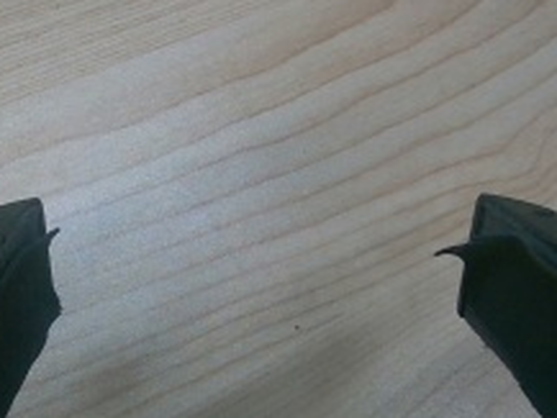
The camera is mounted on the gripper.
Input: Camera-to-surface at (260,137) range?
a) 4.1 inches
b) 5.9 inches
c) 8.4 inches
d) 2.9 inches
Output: b) 5.9 inches
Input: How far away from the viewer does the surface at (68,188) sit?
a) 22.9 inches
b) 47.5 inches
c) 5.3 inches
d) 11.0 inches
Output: c) 5.3 inches
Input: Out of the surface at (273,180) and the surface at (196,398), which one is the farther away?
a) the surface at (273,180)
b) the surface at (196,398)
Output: a) the surface at (273,180)
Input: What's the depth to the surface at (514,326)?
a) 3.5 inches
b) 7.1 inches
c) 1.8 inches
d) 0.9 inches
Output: a) 3.5 inches
